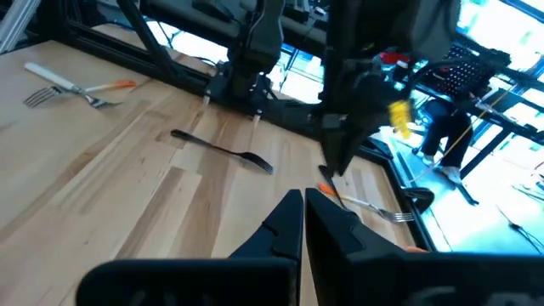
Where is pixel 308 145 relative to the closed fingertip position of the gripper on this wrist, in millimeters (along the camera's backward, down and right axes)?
(-474, -34, 56)

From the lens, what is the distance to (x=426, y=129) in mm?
2999

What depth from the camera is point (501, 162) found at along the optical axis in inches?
139.67

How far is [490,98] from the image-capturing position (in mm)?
2277

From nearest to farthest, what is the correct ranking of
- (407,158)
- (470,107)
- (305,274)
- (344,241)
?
(344,241) < (305,274) < (470,107) < (407,158)

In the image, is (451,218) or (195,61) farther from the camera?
(451,218)

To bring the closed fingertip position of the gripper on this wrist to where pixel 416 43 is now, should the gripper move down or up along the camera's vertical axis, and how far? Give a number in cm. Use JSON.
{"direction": "up", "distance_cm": 11.0}

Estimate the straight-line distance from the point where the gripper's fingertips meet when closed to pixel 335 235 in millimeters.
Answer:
42

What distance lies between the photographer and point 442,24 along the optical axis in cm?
23.8

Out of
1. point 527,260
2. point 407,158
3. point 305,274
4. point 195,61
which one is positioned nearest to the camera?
point 527,260

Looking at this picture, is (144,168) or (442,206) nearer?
(144,168)

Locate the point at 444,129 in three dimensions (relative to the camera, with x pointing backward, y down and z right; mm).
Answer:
(-2768, -238, 1682)

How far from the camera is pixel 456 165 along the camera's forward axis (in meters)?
2.99

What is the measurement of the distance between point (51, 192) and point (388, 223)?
479 millimetres

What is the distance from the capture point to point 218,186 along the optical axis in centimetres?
39.3

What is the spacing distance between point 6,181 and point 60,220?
0.07 m

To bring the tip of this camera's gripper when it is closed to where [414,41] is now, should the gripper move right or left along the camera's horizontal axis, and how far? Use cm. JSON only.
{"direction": "right", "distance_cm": 10.4}

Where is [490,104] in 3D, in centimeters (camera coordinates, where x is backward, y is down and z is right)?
(-226.8, -40.0, 177.1)

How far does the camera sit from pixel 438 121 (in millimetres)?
2734

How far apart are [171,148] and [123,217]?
0.454ft

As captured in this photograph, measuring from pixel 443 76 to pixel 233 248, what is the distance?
89.77 inches

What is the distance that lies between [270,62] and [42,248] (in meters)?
0.42

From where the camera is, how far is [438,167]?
3054mm

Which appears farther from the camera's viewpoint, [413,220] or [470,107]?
[470,107]

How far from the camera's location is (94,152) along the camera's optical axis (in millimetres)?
354

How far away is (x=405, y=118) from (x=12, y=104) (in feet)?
1.61

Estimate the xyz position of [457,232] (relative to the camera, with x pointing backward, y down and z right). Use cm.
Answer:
(-223.4, 64.7, 147.2)
